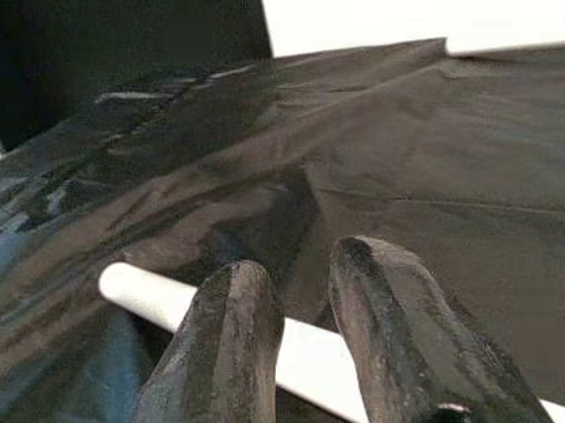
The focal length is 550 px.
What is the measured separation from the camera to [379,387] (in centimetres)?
7.4

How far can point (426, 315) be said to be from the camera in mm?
71

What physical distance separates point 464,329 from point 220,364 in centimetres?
3.1

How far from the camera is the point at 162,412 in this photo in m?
0.063

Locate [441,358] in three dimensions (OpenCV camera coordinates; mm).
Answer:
(18, 17, 64)

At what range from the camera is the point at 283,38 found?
0.772 metres

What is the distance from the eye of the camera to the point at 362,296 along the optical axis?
80 mm

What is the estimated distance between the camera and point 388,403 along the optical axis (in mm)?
69

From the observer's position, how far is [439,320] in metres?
0.070

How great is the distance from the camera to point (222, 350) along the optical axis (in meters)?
0.069

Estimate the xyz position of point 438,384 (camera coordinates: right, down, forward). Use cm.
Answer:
(1.7, 1.9, 6.1)

